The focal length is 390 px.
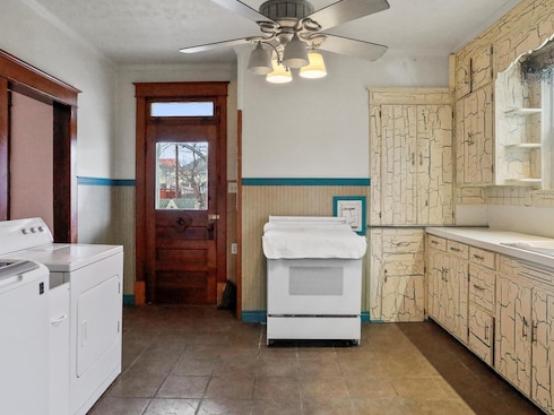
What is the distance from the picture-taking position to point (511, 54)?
2665mm

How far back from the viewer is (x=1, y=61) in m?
2.29

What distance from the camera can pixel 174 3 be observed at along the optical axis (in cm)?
264

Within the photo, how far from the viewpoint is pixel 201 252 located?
4.04m

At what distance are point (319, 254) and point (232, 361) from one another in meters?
0.97

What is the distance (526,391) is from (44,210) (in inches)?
132

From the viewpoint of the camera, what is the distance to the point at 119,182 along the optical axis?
4004 millimetres

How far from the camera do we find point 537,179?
2.85 m

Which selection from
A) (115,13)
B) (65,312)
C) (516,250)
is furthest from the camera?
(115,13)

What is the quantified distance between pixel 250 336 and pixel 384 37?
2.75m

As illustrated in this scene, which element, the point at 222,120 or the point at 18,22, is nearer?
the point at 18,22

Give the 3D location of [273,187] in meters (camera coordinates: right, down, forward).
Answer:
(-0.04, -0.19, 3.54)

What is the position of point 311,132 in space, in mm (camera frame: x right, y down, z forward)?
(316, -685, 3516)

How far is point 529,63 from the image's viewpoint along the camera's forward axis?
2835 millimetres

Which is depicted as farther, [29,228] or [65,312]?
[29,228]

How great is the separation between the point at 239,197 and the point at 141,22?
64.0 inches

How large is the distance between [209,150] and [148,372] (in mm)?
2214

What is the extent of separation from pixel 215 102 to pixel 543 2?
2795 mm

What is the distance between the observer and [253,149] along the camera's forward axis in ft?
11.5

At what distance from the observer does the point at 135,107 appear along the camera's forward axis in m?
3.99

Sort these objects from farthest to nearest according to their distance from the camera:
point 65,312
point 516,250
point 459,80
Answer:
point 459,80, point 516,250, point 65,312

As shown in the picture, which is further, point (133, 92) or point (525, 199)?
point (133, 92)

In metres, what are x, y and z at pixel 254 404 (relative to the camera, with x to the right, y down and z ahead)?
(-0.12, 1.10, 2.18)
